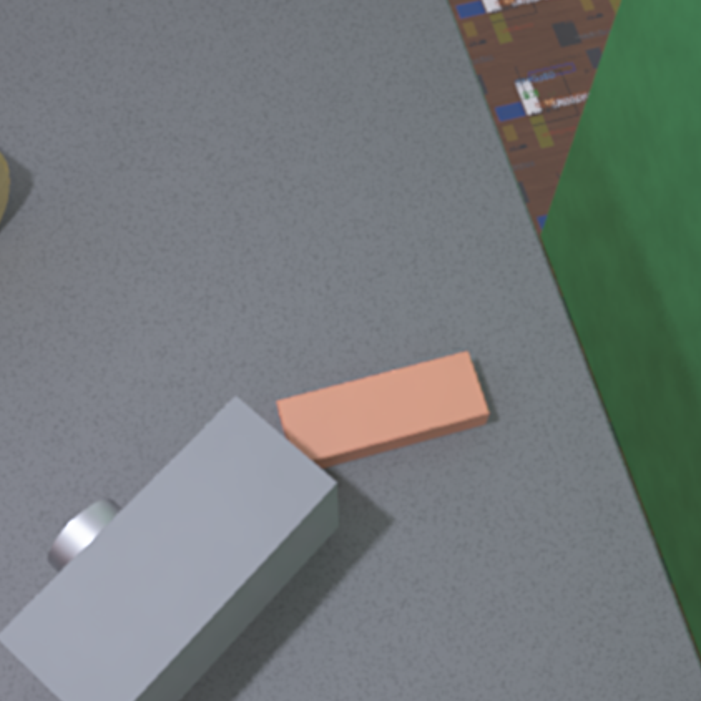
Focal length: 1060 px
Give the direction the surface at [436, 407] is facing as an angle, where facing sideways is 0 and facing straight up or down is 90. around 90°
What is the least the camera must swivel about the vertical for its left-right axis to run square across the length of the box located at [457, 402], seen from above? around 74°
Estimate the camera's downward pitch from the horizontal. around 67°
